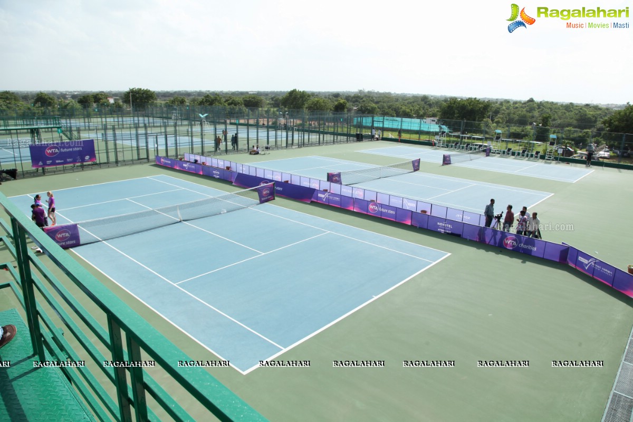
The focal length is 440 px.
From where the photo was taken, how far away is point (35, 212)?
18.6 metres

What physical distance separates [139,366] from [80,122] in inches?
3177

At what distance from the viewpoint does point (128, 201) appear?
89.0 ft

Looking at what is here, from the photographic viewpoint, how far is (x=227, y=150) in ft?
156

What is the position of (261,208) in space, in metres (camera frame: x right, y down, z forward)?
(-3.28, -0.14, 26.58)

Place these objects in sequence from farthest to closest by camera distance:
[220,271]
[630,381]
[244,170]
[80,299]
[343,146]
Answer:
[343,146], [244,170], [220,271], [80,299], [630,381]

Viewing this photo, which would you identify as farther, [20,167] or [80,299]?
[20,167]

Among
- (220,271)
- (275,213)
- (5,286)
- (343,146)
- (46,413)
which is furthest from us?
(343,146)

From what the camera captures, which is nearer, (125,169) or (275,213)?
(275,213)

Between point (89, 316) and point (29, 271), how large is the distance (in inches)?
47.1

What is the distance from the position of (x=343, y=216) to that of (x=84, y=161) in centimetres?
2313

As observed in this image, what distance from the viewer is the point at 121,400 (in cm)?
217

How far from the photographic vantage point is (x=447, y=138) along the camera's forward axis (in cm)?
5922

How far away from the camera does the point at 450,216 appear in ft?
78.2

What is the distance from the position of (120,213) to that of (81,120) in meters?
59.8

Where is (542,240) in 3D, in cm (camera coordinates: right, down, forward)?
(1035, 134, 2028)

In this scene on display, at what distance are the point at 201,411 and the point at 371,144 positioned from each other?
51549 mm

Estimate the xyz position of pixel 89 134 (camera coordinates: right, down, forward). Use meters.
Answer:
(-31.13, -10.52, 60.72)

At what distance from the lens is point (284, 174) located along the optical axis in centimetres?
3334

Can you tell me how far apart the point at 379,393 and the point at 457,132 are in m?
56.0

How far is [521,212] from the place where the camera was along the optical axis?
2111 centimetres

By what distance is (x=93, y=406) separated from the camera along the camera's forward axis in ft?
8.40

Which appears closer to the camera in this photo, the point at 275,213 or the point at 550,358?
the point at 550,358
